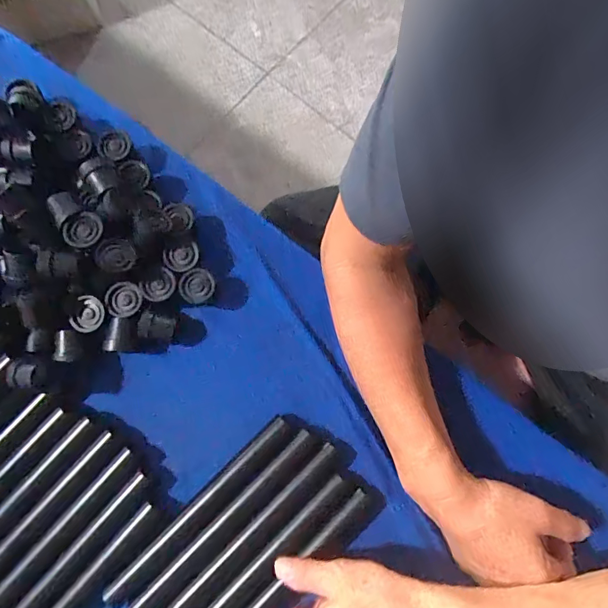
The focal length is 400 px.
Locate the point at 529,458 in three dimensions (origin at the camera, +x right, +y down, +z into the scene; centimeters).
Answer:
(23.9, 16.4, 42.2)

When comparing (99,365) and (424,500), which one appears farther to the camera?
(99,365)

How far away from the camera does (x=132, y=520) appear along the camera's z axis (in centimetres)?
36.9

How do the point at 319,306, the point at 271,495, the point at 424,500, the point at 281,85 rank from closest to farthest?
the point at 424,500
the point at 271,495
the point at 319,306
the point at 281,85

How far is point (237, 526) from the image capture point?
370mm

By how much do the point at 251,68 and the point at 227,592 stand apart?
4.040 ft

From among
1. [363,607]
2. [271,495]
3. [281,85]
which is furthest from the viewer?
[281,85]

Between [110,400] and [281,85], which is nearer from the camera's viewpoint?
[110,400]

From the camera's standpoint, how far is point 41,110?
40.5 cm

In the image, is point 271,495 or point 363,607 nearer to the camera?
point 363,607

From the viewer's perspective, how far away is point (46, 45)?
1.221m

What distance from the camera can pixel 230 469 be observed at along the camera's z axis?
381 mm

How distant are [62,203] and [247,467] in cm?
30.6

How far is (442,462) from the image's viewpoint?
13.14 inches

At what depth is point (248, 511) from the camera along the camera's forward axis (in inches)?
14.66

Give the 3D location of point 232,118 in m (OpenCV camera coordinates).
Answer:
(-0.215, -0.559, 1.199)

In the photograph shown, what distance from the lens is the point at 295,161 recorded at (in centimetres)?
111.0

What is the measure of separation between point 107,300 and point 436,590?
0.378 metres

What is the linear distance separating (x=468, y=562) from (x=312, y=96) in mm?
1218

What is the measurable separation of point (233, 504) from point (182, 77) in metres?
1.303

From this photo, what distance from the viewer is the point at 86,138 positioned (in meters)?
0.413

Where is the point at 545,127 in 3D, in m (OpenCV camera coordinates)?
(0.214, -0.157, 0.354)

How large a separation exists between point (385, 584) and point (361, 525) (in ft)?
0.224
